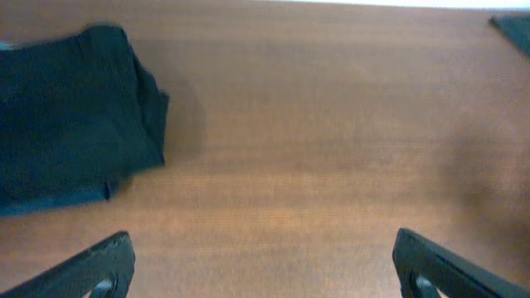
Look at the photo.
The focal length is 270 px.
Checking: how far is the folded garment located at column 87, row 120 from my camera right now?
11.8 inches
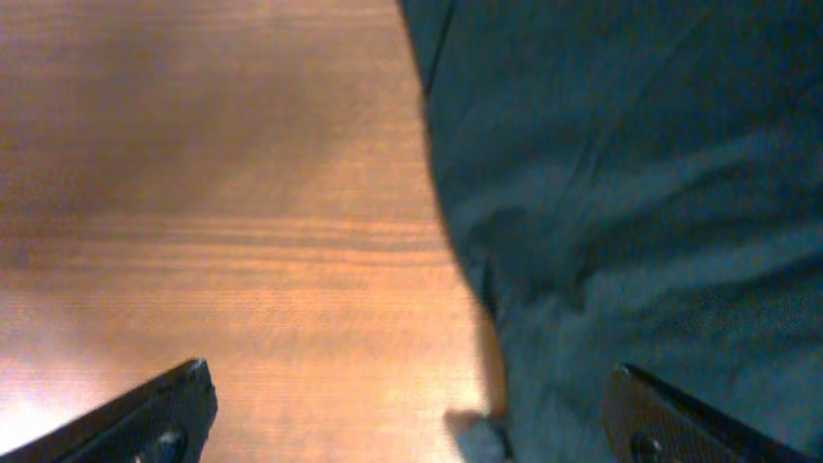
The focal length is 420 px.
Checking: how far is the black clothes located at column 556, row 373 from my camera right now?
10.1 inches
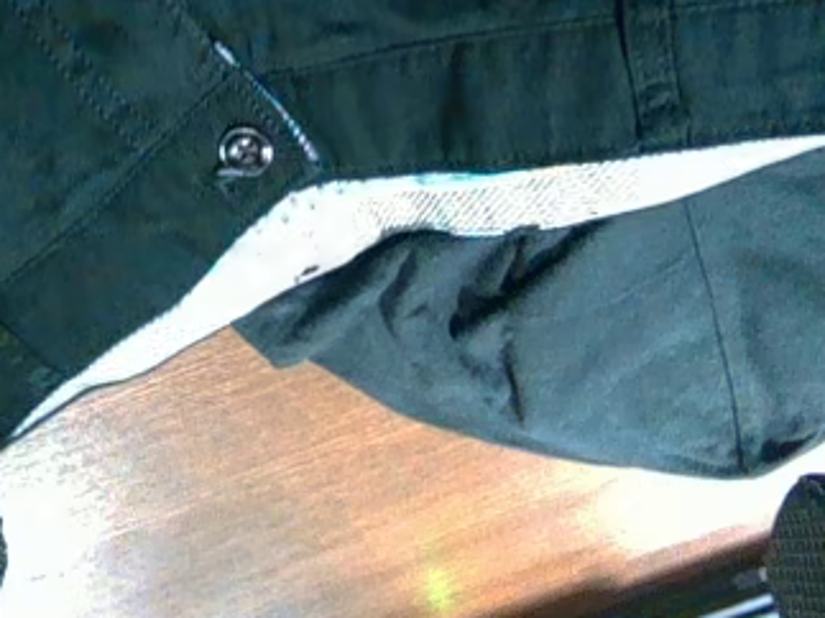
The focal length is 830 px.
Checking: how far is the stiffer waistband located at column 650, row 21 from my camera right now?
8.8 inches
